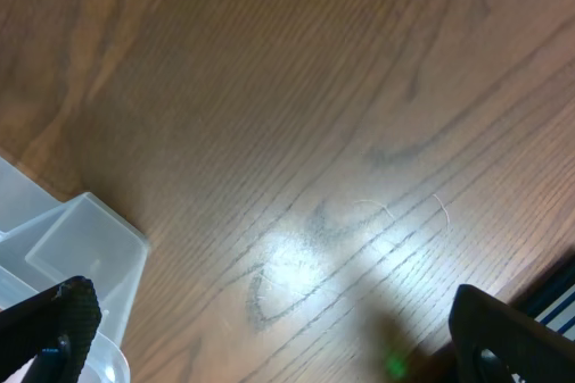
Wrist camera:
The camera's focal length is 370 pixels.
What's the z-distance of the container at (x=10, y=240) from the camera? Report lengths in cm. From the lens, the container is about 28.2 cm away.
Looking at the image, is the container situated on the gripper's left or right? The side of the gripper that the container is on is the left.
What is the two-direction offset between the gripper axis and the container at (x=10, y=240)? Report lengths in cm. The in-plane displacement from the gripper axis to the container at (x=10, y=240) amounts to 20.0 cm to the left and 9.0 cm down.
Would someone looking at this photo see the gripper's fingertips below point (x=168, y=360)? No.
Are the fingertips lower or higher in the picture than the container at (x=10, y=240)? In the picture, the fingertips appear lower than the container at (x=10, y=240).
